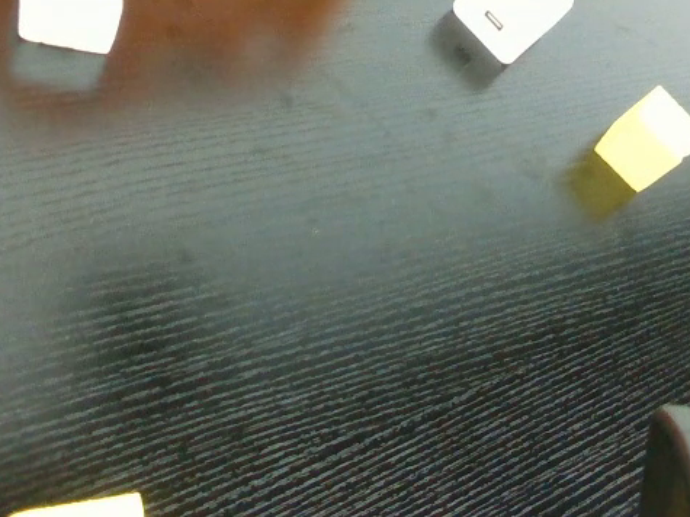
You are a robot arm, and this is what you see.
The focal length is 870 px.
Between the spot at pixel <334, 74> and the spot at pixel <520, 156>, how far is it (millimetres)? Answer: 110
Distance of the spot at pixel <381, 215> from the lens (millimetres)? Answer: 403
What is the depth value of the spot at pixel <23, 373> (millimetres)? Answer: 301
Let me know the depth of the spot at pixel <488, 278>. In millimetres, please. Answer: 412
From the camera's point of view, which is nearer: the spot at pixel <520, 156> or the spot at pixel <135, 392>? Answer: spot at pixel <135, 392>
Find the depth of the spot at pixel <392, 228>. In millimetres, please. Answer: 402
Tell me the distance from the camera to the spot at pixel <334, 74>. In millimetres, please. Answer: 434
